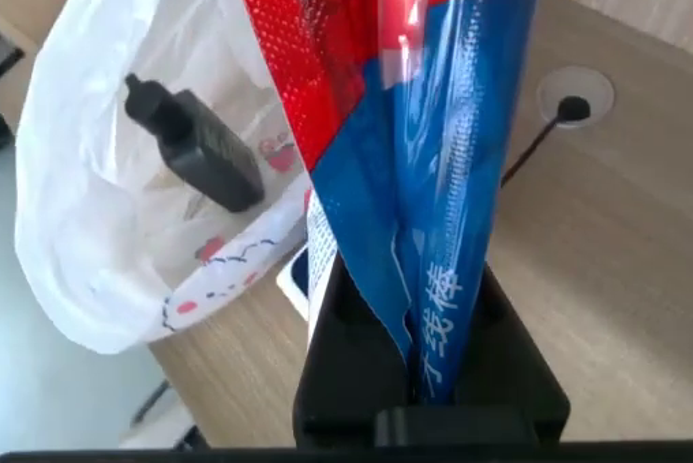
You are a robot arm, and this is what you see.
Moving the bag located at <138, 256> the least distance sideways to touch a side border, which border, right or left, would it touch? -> left
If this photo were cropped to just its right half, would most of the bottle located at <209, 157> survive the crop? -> no
